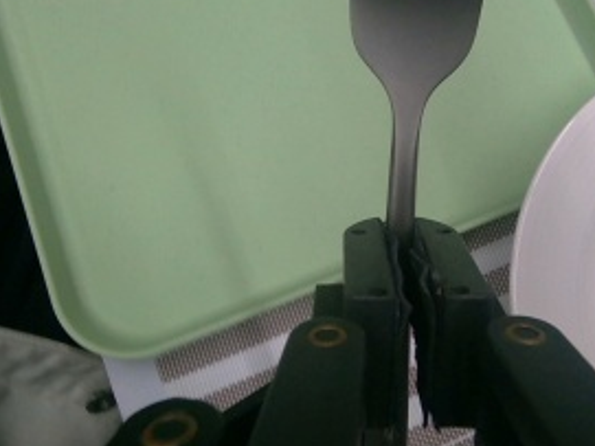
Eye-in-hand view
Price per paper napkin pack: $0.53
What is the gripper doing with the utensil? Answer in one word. Holding
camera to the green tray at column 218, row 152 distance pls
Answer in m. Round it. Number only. 0.23
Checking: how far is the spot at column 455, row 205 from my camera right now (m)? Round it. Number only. 0.21
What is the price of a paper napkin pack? A paper napkin pack costs $0.53.
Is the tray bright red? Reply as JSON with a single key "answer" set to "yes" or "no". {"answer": "no"}
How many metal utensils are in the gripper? Just one
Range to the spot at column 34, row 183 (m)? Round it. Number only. 0.23
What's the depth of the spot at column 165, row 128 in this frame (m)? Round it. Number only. 0.23
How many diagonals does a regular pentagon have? Five diagonals
